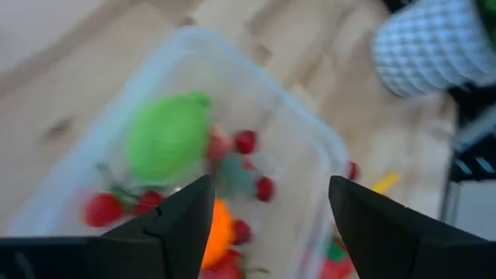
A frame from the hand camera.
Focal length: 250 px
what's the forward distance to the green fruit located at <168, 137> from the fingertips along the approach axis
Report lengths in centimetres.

Around 6.0 cm.

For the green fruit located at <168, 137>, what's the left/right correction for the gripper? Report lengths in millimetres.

Left by 64 mm.

